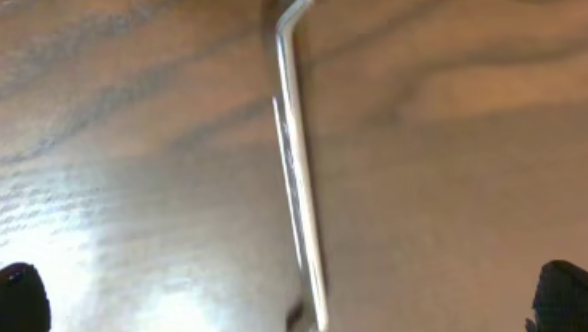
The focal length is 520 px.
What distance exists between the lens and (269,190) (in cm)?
18.2

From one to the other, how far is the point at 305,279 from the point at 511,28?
11.5 cm

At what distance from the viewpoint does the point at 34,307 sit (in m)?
0.094

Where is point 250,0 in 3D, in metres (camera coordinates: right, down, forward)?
(-0.013, -0.052, 0.158)

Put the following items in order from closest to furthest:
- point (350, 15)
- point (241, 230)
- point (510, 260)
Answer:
1. point (350, 15)
2. point (241, 230)
3. point (510, 260)

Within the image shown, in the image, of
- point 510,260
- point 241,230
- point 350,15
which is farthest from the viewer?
point 510,260

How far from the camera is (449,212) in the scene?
19.7 centimetres

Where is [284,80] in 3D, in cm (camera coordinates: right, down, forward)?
(-0.3, -2.8, 16.8)

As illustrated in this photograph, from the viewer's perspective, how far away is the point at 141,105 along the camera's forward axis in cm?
16.5

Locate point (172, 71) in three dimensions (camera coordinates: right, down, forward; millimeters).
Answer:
(-39, -30, 162)

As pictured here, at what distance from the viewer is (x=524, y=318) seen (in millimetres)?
220

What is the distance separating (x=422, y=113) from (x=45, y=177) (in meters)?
0.128

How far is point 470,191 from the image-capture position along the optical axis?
195 mm

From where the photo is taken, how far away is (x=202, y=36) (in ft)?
0.524

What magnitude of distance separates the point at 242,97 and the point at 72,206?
0.068 meters

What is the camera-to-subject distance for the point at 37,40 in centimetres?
15.3

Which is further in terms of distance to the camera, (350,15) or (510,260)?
(510,260)

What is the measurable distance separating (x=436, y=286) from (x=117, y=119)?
0.440ft

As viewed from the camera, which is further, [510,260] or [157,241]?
[510,260]

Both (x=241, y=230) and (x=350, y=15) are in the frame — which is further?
(x=241, y=230)

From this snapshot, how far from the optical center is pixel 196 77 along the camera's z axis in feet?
0.538

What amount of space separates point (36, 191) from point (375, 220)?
11.7 cm
